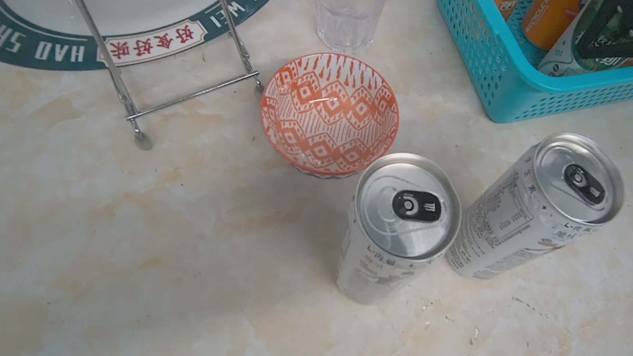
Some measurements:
To centre the white can at pixel x=557, y=196 by trimming the frame, which side should I trim, left or right?

Left.

To set a cup down right next to the white can at pixel x=557, y=196, which side of the image should it go on, right or left?

Right.

